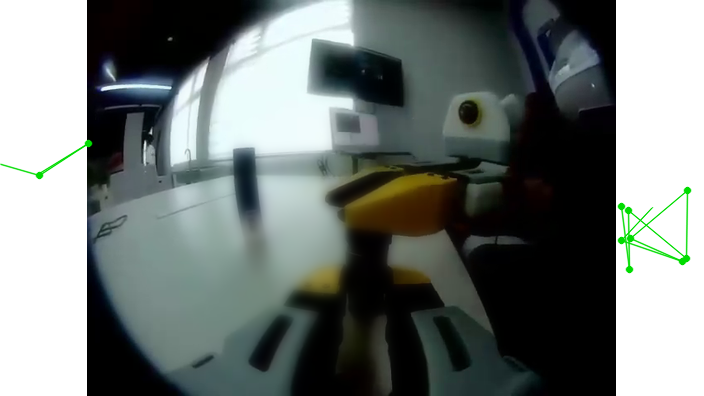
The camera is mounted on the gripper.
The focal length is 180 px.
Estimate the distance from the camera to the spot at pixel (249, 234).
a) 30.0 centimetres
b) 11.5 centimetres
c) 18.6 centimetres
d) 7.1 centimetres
c
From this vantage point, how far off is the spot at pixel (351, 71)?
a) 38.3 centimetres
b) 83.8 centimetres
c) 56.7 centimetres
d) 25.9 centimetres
b
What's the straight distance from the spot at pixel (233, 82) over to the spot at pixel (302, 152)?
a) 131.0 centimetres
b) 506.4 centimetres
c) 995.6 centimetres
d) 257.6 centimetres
a
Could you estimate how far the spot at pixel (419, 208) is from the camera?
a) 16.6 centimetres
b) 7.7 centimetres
b
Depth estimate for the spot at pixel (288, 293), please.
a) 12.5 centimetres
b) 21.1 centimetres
a
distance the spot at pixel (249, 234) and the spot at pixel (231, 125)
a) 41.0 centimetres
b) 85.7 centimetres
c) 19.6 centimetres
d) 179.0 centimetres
d
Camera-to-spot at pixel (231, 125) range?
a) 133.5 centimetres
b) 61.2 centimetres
a
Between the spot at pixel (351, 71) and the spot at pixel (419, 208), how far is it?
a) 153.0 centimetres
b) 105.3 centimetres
b
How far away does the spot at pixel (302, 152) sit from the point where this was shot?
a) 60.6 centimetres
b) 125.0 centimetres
b
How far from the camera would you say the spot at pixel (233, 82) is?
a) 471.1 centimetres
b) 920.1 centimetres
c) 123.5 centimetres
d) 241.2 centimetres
c
